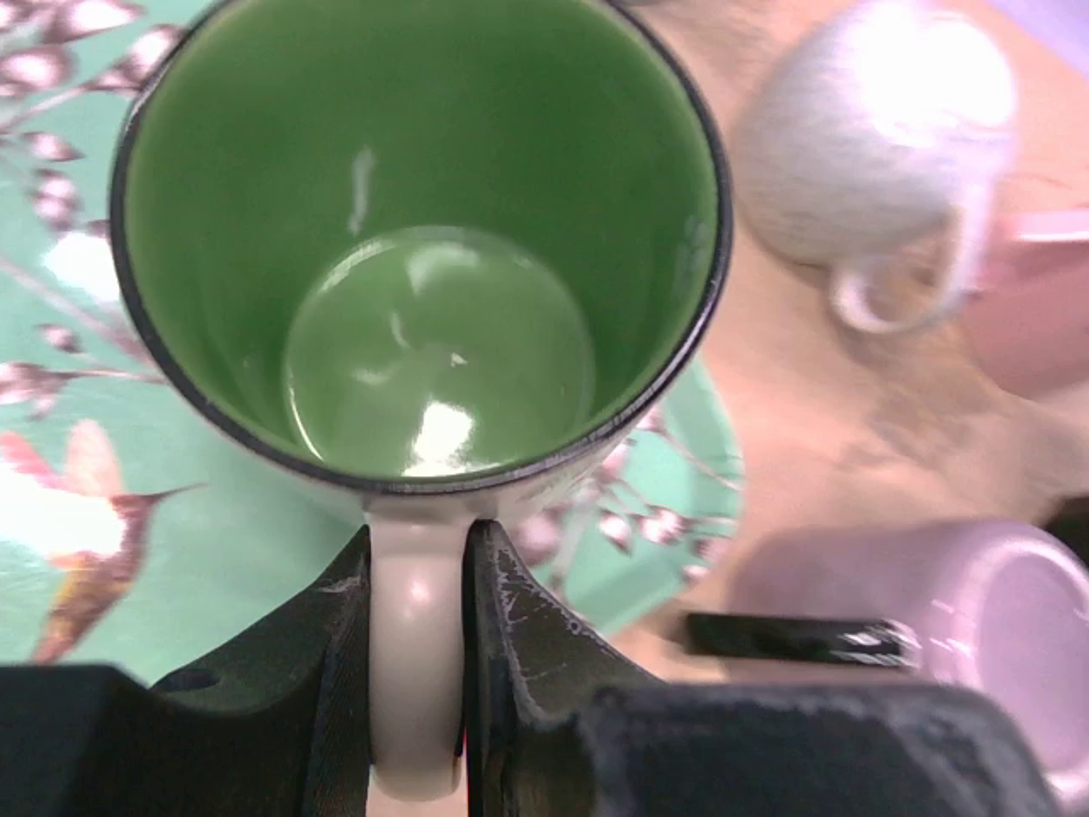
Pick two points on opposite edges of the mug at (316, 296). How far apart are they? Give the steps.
Actual size ~ 8.6 cm
Opposite edges: (113, 184), (603, 456)
Apparent size = sqrt((603 - 113)**2 + (456 - 184)**2) = 560 px
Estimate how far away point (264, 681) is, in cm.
7.3
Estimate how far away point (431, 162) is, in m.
0.16
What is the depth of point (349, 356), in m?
0.17
